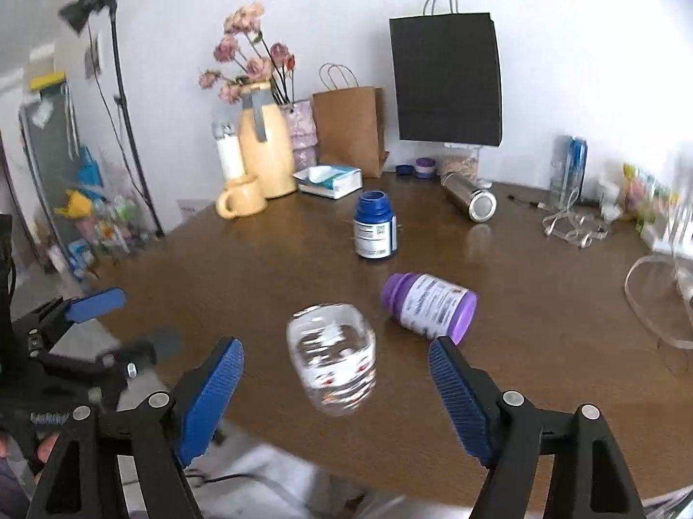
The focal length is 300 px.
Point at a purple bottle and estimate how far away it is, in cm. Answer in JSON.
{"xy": [430, 305], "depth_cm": 29.0}
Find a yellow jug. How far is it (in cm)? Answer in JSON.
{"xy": [265, 148], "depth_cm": 70.0}
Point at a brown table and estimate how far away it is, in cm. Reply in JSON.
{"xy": [243, 269], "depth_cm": 49.1}
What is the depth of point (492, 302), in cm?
35.5
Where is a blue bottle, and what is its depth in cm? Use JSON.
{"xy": [376, 230], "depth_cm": 43.5}
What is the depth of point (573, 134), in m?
0.56
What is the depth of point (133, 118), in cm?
128.8
